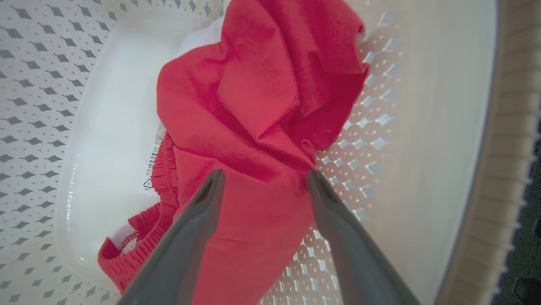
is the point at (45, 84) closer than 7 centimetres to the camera no
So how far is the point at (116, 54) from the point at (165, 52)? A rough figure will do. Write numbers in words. four centimetres
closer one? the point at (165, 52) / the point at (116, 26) the point at (116, 26)
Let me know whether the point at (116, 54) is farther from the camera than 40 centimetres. no
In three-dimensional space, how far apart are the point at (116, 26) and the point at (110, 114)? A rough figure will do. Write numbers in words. eight centimetres
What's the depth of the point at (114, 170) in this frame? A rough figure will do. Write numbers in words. twenty centimetres
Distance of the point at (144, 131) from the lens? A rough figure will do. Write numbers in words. twenty-one centimetres
